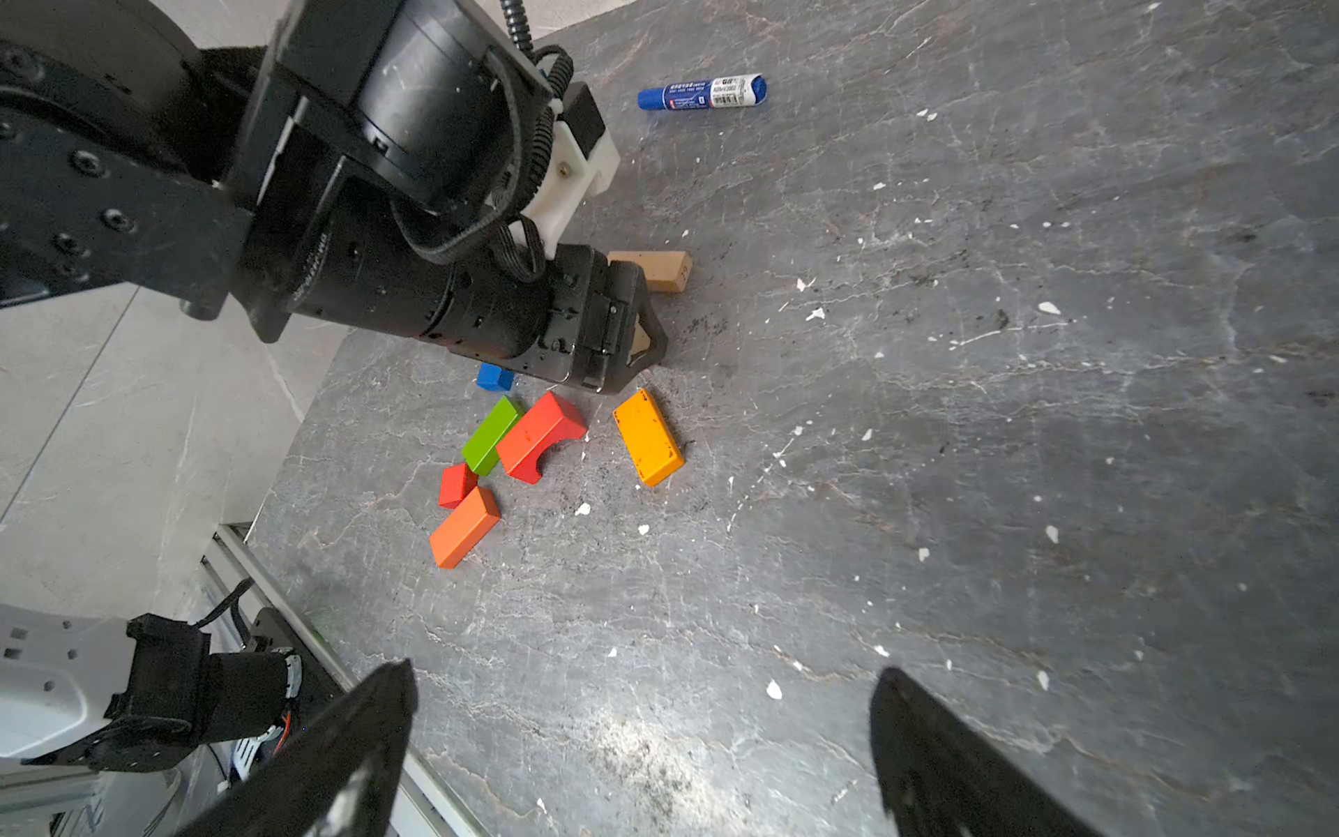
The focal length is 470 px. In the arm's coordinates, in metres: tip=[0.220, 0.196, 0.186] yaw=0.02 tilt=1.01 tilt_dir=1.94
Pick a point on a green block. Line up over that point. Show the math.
Green block: pixel (481, 448)
Spot straight below the gripper: (808, 668)
Error right in the image ~ -0.234 m
Error up in the image ~ 0.154 m
Image right, in the arm's axes = (cos(yaw), sin(yaw)) = (cos(0.02), sin(0.02)) = (1.000, 0.020)
Image up, in the arm's axes = (-sin(yaw), cos(yaw)) = (-0.020, 1.000)
Move = error right * image right + error up * image up = -0.234 * (1.000, 0.020) + 0.154 * (-0.020, 1.000) = (-0.237, 0.149) m
Target = tip + move = (0.220, 0.196) + (-0.237, 0.149) = (-0.017, 0.345) m
Length of the move = sqrt((-0.237)**2 + 0.149**2) = 0.280 m
Lined up before moving (within 0.02 m)? 0.280 >= 0.02, so no
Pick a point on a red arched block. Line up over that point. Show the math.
Red arched block: pixel (551, 423)
Spot straight below the gripper: (808, 668)
Error right in the image ~ -0.150 m
Error up in the image ~ 0.150 m
Image right, in the arm's axes = (cos(yaw), sin(yaw)) = (cos(0.02), sin(0.02)) = (1.000, 0.020)
Image up, in the arm's axes = (-sin(yaw), cos(yaw)) = (-0.020, 1.000)
Move = error right * image right + error up * image up = -0.150 * (1.000, 0.020) + 0.150 * (-0.020, 1.000) = (-0.153, 0.147) m
Target = tip + move = (0.220, 0.196) + (-0.153, 0.147) = (0.067, 0.343) m
Length of the move = sqrt((-0.153)**2 + 0.147**2) = 0.212 m
Lined up before moving (within 0.02 m)? 0.212 >= 0.02, so no
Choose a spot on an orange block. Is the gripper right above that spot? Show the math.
Orange block: pixel (462, 530)
Spot straight below the gripper: (808, 668)
Error right in the image ~ -0.246 m
Error up in the image ~ 0.093 m
Image right, in the arm's axes = (cos(yaw), sin(yaw)) = (cos(0.02), sin(0.02)) = (1.000, 0.020)
Image up, in the arm's axes = (-sin(yaw), cos(yaw)) = (-0.020, 1.000)
Move = error right * image right + error up * image up = -0.246 * (1.000, 0.020) + 0.093 * (-0.020, 1.000) = (-0.248, 0.088) m
Target = tip + move = (0.220, 0.196) + (-0.248, 0.088) = (-0.028, 0.284) m
Length of the move = sqrt((-0.248)**2 + 0.088**2) = 0.263 m
Lined up (within 0.02 m)? 0.263 >= 0.02, so no
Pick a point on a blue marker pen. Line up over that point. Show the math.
Blue marker pen: pixel (736, 91)
Spot straight below the gripper: (808, 668)
Error right in the image ~ 0.013 m (measured in the arm's xy plane; from this camera angle, the point appears left of the landing spot)
Error up in the image ~ 0.386 m
Image right, in the arm's axes = (cos(yaw), sin(yaw)) = (cos(0.02), sin(0.02)) = (1.000, 0.020)
Image up, in the arm's axes = (-sin(yaw), cos(yaw)) = (-0.020, 1.000)
Move = error right * image right + error up * image up = 0.013 * (1.000, 0.020) + 0.386 * (-0.020, 1.000) = (0.005, 0.386) m
Target = tip + move = (0.220, 0.196) + (0.005, 0.386) = (0.225, 0.582) m
Length of the move = sqrt(0.005**2 + 0.386**2) = 0.386 m
Lined up before moving (within 0.02 m)? 0.386 >= 0.02, so no
